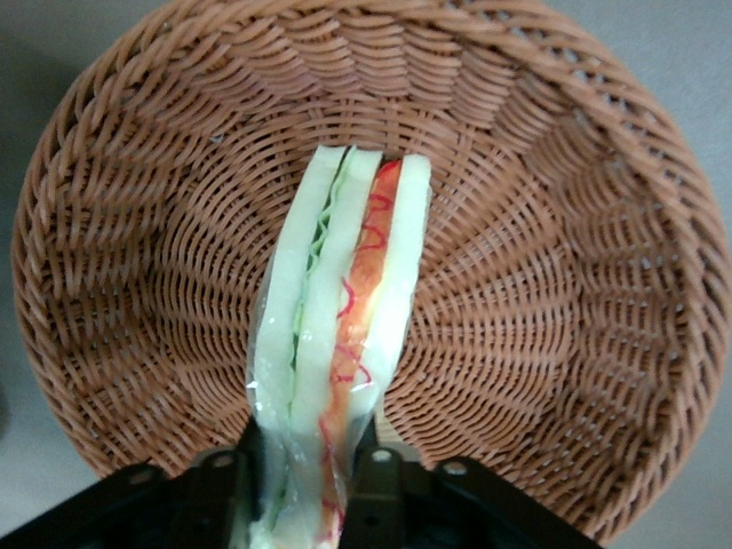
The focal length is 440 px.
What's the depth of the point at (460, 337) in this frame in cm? 22.0 centimeters.
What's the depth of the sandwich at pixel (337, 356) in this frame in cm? 13.6 centimeters.
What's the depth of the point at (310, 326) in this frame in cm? 13.8 centimeters.
